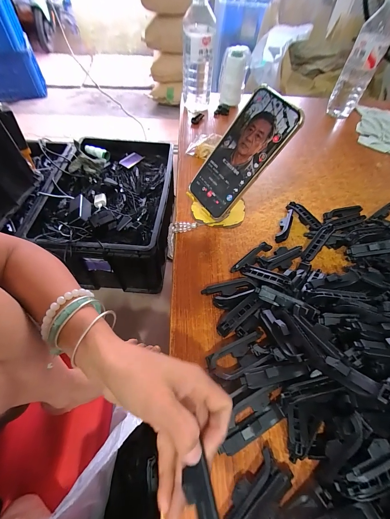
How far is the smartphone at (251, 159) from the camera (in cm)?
32.7
